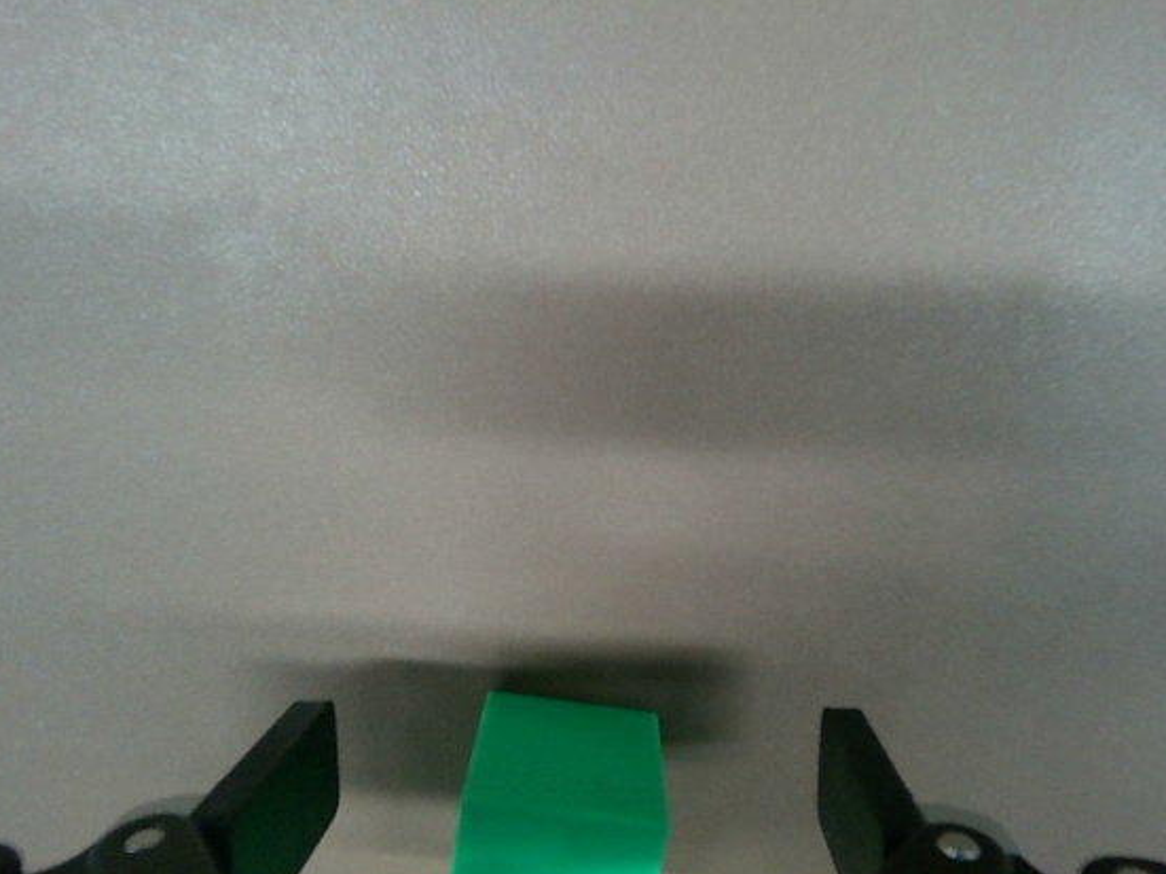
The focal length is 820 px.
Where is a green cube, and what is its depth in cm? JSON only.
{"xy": [559, 822], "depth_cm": 12.8}
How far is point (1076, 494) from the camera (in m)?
0.152
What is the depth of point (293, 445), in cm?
14.8
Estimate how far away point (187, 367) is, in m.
0.144
